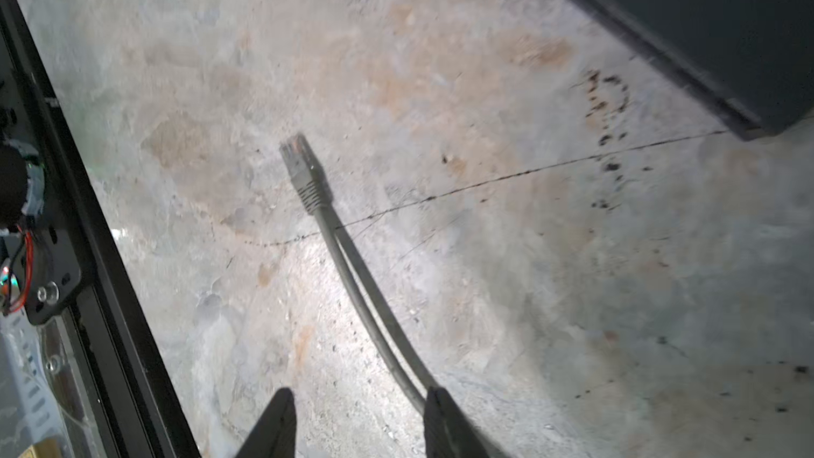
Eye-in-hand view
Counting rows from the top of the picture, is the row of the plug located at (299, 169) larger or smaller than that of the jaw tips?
smaller
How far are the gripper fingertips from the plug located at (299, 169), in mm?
137
